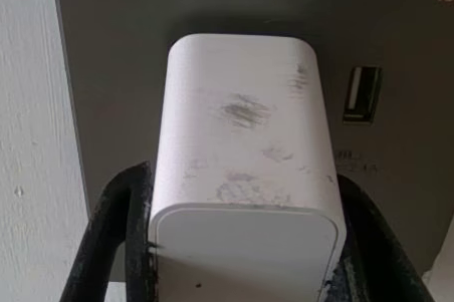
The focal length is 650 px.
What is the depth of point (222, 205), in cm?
9.9
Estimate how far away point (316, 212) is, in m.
0.099
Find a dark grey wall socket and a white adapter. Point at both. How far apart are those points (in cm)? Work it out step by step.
Dark grey wall socket: at (404, 13), depth ~ 12.0 cm
White adapter: at (248, 216), depth ~ 9.9 cm
Offset in the image plane ~ 4.9 cm
Depth offset = 12.0 - 9.9 = 2.1 cm
Total distance = sqrt(offset in the image plane**2 + depth offset**2) = sqrt(4.9**2 + 2.1**2) = 5.3 cm
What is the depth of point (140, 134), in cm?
14.5
